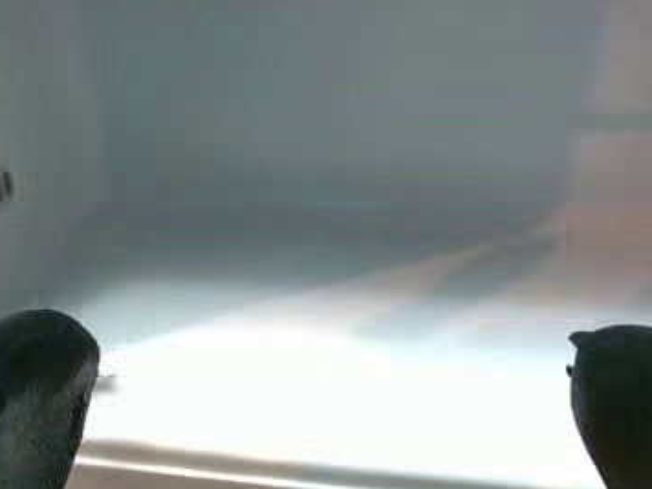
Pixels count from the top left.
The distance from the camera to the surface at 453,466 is 10.3 in.
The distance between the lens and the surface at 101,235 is 16.2 in.
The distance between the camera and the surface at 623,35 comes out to 14.6 in.
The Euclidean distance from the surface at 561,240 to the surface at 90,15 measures 11.0 in.
